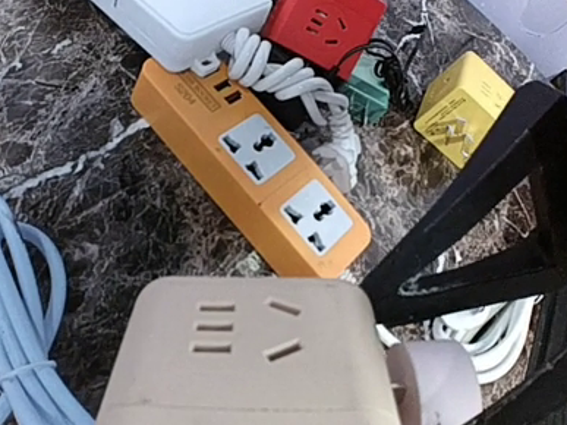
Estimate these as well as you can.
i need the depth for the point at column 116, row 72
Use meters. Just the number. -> 0.287
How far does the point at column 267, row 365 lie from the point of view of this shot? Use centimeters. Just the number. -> 9.0
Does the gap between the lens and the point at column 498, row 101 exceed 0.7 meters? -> Nope
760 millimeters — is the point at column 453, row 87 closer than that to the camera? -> Yep
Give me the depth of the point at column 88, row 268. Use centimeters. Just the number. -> 23.4
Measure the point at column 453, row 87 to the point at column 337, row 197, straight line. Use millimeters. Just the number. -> 146
